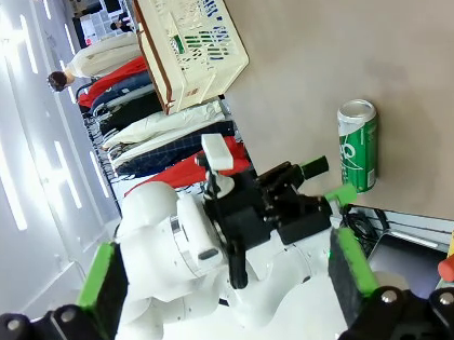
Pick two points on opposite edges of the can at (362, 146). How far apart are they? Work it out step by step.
True span ≈ 5.1 cm
Opposite edges: (339, 146), (376, 146)
Span in pixels = 376 - 339 = 37 px
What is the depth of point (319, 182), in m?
0.787
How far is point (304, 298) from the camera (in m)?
1.945
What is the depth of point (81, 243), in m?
4.962
